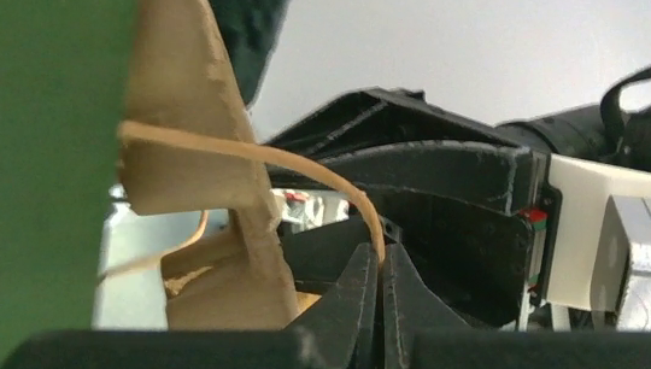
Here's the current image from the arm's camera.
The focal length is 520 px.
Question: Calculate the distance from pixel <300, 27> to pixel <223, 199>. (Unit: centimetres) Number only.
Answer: 73.7

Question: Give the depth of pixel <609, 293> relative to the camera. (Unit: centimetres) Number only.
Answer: 14.4

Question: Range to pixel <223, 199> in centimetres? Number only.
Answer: 17.4

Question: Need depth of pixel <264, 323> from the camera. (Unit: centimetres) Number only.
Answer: 19.0

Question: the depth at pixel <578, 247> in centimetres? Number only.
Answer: 17.3

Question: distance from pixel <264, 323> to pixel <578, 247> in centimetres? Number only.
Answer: 11.4

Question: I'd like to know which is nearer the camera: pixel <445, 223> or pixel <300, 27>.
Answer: pixel <445, 223>

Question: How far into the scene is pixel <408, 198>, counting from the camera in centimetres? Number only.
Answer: 22.6

